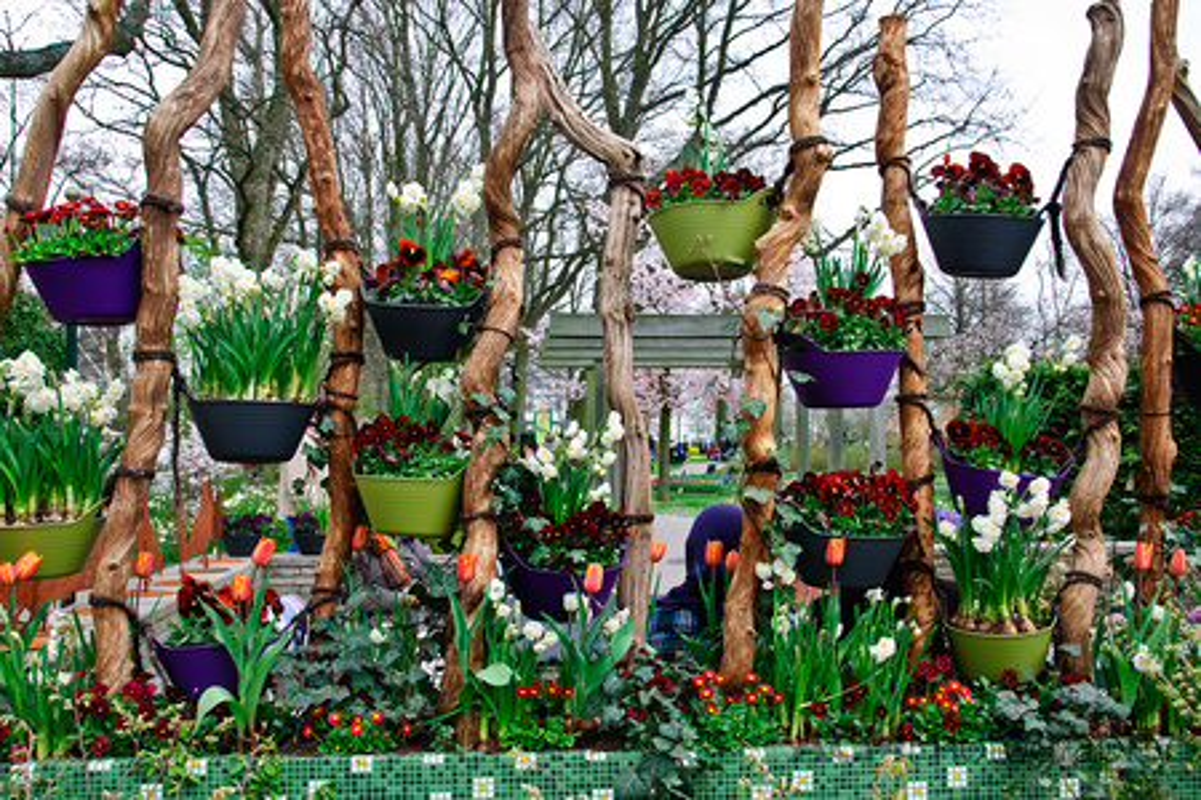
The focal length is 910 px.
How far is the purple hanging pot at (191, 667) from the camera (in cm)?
214.8
